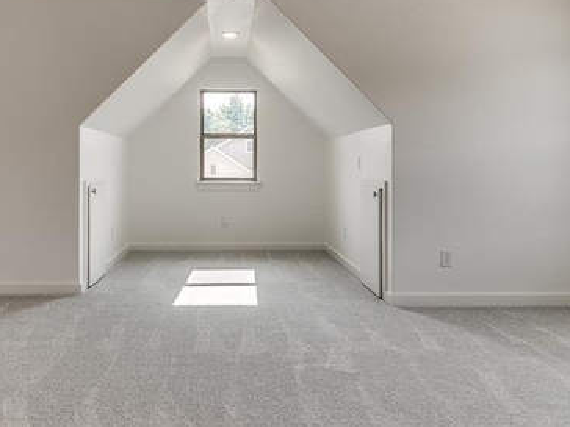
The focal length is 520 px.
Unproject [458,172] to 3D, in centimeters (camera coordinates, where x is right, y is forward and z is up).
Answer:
(125, 386, 31)

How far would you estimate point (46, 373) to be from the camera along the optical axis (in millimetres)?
2574

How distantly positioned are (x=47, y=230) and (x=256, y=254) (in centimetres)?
263

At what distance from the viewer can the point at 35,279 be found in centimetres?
397

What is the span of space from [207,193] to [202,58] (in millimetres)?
1623

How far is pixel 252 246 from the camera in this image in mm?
6338

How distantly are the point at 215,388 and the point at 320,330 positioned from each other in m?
1.03

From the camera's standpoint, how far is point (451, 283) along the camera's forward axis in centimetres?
396

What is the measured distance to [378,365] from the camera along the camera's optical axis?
282 centimetres

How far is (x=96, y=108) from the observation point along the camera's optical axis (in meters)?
3.89

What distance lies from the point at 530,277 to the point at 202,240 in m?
3.62

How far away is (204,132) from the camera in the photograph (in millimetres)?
6297

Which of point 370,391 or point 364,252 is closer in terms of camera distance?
point 370,391

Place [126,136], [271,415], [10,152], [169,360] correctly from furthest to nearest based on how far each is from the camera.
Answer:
[126,136], [10,152], [169,360], [271,415]

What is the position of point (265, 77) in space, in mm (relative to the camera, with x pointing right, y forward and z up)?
(-245, 6135, 1657)

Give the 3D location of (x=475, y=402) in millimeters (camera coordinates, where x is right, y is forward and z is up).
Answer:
(813, 2427, -805)

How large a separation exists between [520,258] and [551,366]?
1260mm

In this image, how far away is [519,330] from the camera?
3440mm

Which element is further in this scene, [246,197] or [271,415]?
[246,197]

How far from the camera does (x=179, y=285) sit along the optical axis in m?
4.49

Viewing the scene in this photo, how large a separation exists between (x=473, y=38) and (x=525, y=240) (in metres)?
1.52

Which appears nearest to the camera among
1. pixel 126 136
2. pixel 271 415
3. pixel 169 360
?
pixel 271 415

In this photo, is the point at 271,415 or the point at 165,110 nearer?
the point at 271,415
